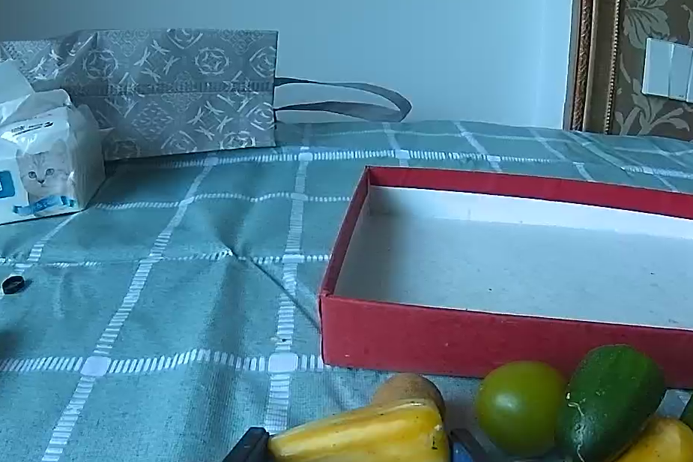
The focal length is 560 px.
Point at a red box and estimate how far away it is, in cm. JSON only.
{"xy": [420, 241], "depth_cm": 35.0}
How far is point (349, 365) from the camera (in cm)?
23.6
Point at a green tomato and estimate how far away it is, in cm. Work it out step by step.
Location: (520, 397)
Endpoints: (507, 452), (527, 362)
Size in the image = sqrt((527 - 507)^2 + (452 - 362)^2) = 92 px
Actual size ≈ 3.2 cm
Depth = focal length * actual size / size in the image = 560 * 3.2 / 92 = 19.5 cm
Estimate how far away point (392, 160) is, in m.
0.504
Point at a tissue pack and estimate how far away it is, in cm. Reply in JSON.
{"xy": [37, 166], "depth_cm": 36.9}
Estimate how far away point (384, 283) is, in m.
0.300
